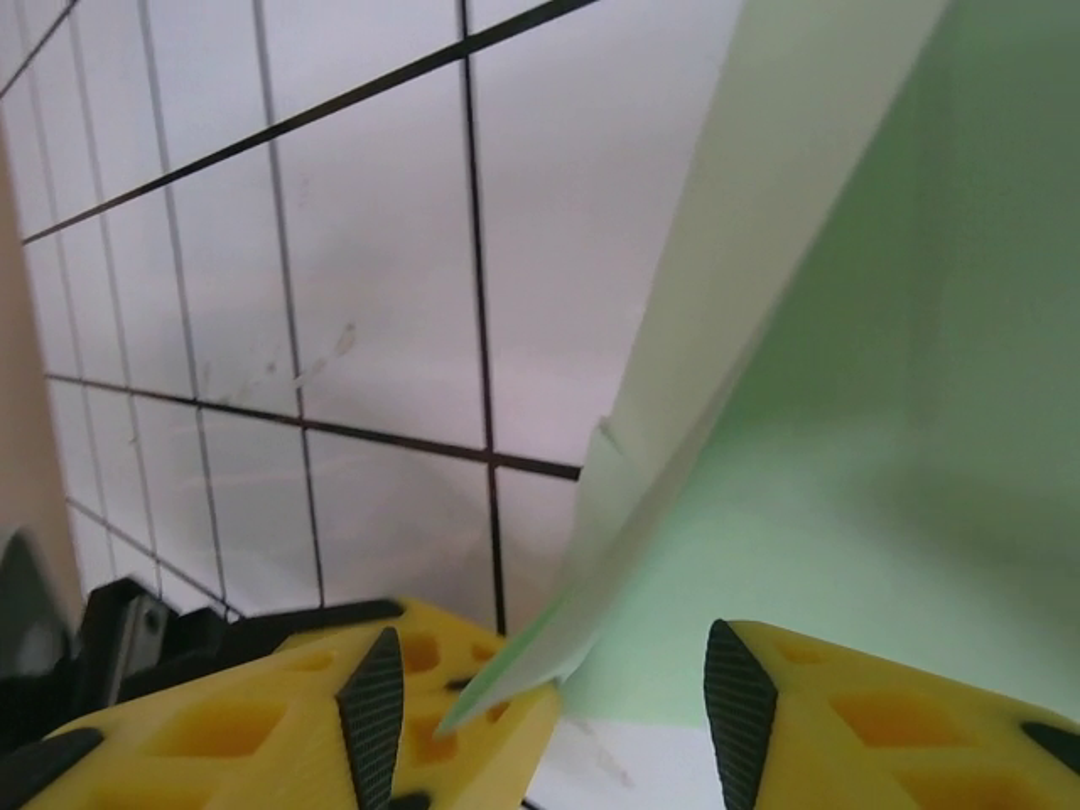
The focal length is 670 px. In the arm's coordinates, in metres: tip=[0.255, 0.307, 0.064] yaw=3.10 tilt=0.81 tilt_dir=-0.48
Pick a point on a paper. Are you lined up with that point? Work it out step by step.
Paper: at (815, 71)
Going straight down, the gripper lands at: (736, 556)
Gap right in the image ≈ 0.013 m
Gap up in the image ≈ 0.086 m
Image right, in the arm's axes = (cos(yaw), sin(yaw)) = (cos(3.10), sin(3.10)) = (-0.999, 0.042)
Image up, in the arm's axes = (-sin(yaw), cos(yaw)) = (-0.042, -0.999)
Move = gap right × image right + gap up × image up = 0.013 × (-0.999, 0.042) + 0.086 × (-0.042, -0.999) = (-0.017, -0.085) m
New position = tip + move = (0.255, 0.307) + (-0.017, -0.085) = (0.238, 0.222) m
Distance to move = √((-0.017)² + (-0.085)²) = 0.087 m
Lined up (within 0.02 m)? 0.087 ≥ 0.02, so no
